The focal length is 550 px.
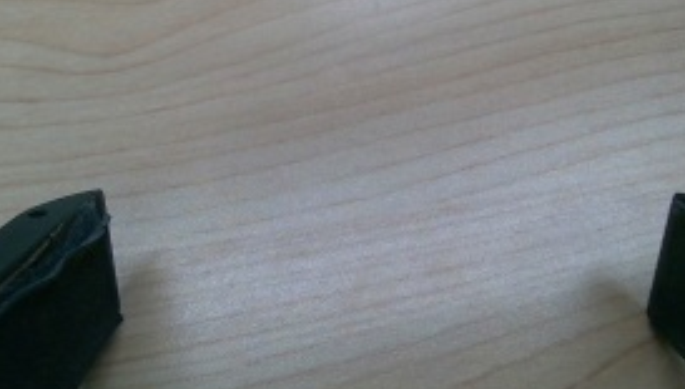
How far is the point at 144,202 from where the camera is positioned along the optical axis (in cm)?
10.8

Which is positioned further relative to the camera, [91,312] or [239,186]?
[239,186]

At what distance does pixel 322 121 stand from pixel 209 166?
0.026 m

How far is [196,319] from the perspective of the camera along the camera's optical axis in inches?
3.90

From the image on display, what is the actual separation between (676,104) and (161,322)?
0.382 ft

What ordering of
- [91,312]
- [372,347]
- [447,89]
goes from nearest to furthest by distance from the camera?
[91,312], [372,347], [447,89]

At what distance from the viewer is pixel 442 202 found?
0.360 feet

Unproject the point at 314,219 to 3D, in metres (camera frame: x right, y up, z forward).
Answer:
(-0.006, -0.005, 0.108)

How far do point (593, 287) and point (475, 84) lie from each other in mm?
49

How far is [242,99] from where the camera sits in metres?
0.119

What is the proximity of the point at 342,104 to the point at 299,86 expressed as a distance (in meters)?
0.010

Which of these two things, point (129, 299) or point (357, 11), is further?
point (357, 11)

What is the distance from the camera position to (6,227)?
0.235ft

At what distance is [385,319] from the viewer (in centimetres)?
10.0

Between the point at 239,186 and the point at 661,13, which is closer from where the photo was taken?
the point at 239,186

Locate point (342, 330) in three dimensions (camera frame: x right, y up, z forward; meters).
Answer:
(0.000, -0.025, 0.099)

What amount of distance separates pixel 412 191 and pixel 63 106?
78mm

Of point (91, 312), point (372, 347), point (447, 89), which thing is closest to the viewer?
point (91, 312)

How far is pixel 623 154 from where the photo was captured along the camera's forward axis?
115 millimetres

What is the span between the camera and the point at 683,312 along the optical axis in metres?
0.081

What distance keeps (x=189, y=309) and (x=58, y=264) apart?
0.111ft

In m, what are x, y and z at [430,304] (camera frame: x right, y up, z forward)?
(0.016, -0.020, 0.101)

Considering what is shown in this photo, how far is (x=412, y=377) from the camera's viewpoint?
9.6cm
